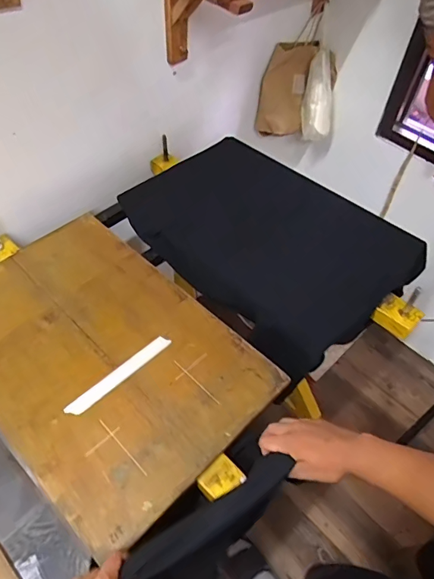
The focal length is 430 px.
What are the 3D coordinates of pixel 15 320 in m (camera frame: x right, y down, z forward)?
(-0.382, 0.058, 0.822)

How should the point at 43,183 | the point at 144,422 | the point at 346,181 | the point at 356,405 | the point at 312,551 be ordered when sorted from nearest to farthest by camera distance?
the point at 144,422 < the point at 43,183 < the point at 312,551 < the point at 346,181 < the point at 356,405

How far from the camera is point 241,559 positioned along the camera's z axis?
1.261m

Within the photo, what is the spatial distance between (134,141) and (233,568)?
47.94 inches

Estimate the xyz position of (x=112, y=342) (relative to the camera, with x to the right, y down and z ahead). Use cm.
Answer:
(-19.3, 9.7, 79.8)

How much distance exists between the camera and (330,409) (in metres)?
1.677

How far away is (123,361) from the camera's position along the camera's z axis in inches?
30.61

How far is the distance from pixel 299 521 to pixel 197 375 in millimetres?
913

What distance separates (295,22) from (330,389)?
127.1 centimetres

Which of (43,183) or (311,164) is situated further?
(311,164)

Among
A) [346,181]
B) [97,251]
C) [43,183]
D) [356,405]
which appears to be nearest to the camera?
[97,251]

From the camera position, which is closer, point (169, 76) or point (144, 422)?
point (144, 422)

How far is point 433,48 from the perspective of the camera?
1.031 m

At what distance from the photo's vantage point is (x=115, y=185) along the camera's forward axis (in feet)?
3.779

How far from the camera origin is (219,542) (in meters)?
0.687

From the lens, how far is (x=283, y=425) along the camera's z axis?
668 mm

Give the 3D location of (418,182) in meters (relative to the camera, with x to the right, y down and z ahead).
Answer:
(0.628, -0.334, 1.348)

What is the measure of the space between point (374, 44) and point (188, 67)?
53.8 centimetres

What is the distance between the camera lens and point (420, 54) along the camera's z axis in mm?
1118

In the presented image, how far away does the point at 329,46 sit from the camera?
4.236 ft

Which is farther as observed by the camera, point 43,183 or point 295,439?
point 43,183

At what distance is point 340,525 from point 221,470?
0.930m

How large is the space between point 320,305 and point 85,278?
1.627 feet
